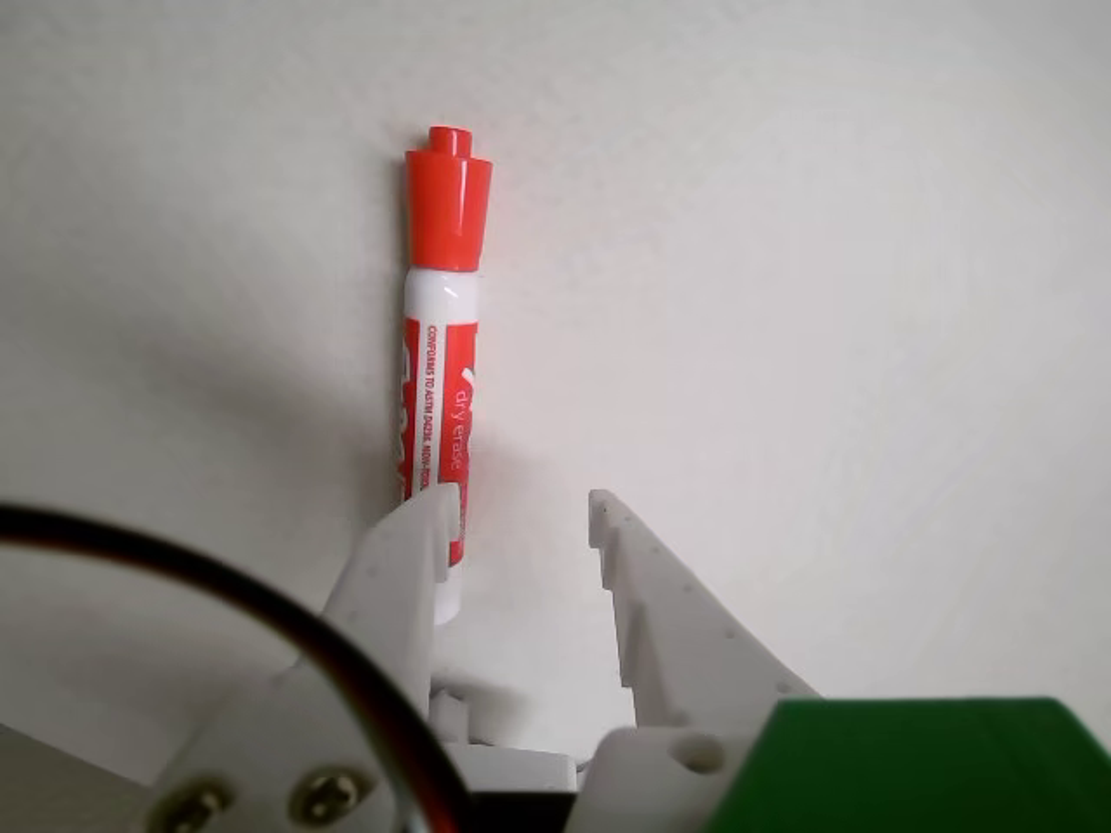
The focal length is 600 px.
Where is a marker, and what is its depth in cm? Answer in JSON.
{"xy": [445, 181], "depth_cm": 12.5}
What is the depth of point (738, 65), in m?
0.132
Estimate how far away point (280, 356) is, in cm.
15.0
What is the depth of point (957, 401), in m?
0.159
